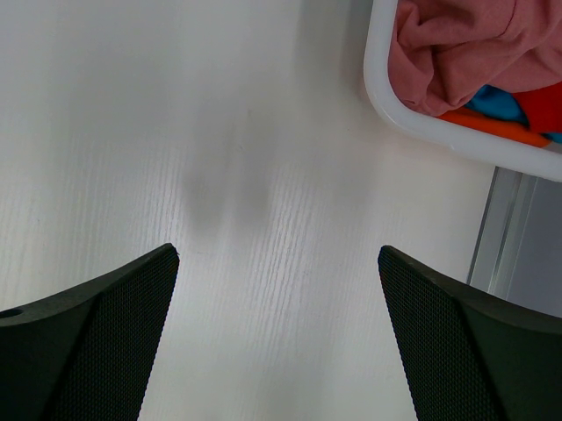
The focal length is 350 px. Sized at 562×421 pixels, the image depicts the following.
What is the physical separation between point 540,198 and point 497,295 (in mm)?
107

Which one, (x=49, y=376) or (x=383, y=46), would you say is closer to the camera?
(x=49, y=376)

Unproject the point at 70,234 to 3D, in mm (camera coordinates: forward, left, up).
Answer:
(264, 164, -19)

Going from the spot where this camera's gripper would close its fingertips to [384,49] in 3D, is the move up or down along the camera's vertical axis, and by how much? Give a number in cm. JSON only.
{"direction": "up", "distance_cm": 10.6}

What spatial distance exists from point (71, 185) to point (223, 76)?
143 millimetres

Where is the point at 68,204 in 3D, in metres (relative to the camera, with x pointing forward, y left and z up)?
(0.261, 0.164, 0.004)

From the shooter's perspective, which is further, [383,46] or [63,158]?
[63,158]

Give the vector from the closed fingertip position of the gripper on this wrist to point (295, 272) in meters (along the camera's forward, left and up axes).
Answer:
(0.153, -0.014, -0.037)

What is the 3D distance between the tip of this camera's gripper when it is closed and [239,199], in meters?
0.141

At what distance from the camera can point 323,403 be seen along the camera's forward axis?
325 millimetres

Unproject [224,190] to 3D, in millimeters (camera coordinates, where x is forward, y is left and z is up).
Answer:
(281, 47, 16)

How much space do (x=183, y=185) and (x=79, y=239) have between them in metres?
0.090

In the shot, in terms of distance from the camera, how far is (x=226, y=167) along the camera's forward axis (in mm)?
279

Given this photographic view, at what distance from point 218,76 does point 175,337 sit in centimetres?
21.8

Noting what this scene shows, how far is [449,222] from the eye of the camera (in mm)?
324

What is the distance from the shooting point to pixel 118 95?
0.257 metres

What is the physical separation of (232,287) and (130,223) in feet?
0.321

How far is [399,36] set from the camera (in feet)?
0.645

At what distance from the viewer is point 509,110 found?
237 mm

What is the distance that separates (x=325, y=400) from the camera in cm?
32.5

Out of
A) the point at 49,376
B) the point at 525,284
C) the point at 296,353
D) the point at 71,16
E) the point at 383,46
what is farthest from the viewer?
the point at 525,284

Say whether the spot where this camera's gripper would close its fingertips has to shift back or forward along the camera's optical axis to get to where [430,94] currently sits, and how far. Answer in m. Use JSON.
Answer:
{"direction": "forward", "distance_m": 0.067}

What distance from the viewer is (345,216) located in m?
0.304

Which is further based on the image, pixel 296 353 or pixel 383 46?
pixel 296 353

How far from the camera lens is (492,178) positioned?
1.070 ft

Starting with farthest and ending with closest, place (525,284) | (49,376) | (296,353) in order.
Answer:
(525,284) → (296,353) → (49,376)

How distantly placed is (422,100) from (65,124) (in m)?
0.250
